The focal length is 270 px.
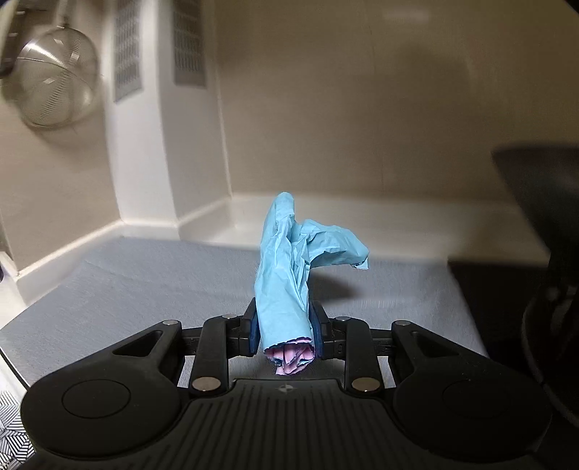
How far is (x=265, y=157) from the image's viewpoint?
450 millimetres

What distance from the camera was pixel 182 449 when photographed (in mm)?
36

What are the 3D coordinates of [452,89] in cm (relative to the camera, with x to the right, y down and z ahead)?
(24.3, -22.5, 30.2)

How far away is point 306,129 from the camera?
0.407 meters

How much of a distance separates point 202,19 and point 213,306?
0.474 metres

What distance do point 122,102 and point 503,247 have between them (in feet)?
2.135

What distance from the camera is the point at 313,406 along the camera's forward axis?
0.050 metres

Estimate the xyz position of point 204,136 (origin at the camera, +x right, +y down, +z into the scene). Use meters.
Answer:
(-0.137, -0.174, 0.416)

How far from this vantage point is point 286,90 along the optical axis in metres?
0.391

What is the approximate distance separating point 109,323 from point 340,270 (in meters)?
0.246

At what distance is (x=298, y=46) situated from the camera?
0.352 metres

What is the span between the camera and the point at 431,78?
308mm

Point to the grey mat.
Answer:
(144, 282)

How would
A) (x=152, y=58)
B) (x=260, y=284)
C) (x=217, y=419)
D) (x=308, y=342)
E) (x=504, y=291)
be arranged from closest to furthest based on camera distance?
(x=217, y=419) < (x=308, y=342) < (x=260, y=284) < (x=504, y=291) < (x=152, y=58)

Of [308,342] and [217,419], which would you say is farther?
[308,342]

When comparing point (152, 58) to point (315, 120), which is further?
point (315, 120)

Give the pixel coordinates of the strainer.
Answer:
(54,83)

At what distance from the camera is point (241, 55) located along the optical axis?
38.6 cm

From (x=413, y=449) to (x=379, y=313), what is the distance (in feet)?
0.640
